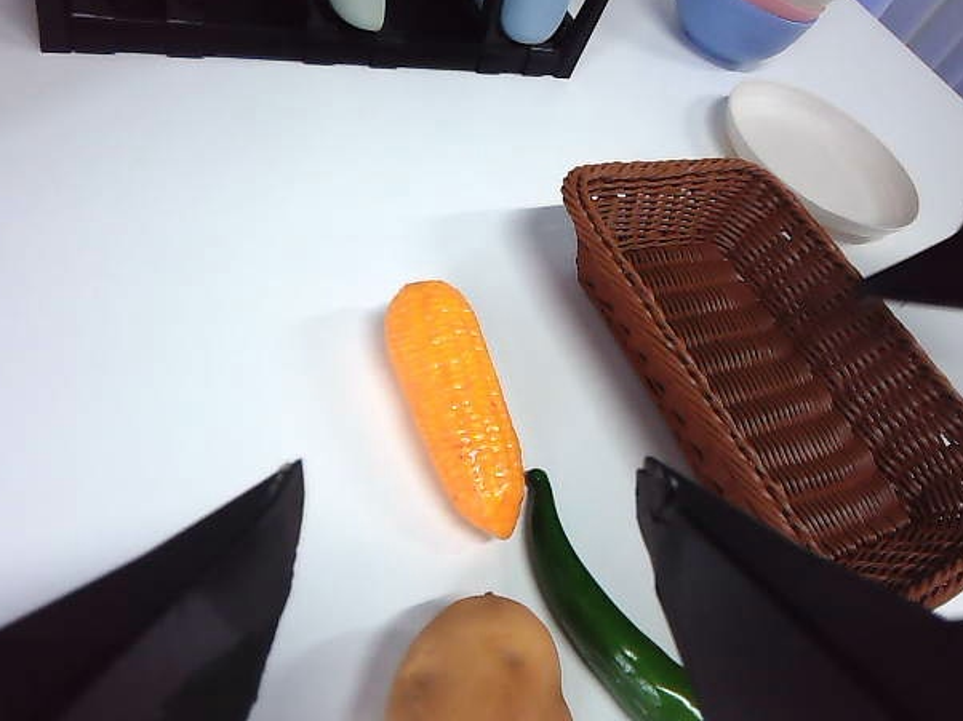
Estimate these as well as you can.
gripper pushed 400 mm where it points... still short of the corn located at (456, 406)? Nope.
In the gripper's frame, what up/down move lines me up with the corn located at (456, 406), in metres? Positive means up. -0.076
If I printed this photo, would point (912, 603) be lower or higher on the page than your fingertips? Lower.
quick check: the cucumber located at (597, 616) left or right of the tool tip right
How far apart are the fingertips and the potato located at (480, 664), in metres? 0.148
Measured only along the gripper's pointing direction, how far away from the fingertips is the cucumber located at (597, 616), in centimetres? 14.0
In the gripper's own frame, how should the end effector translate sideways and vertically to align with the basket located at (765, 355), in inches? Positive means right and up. [7.4, -4.0]
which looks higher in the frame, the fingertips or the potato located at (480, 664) The fingertips.
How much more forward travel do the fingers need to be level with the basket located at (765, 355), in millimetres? 319
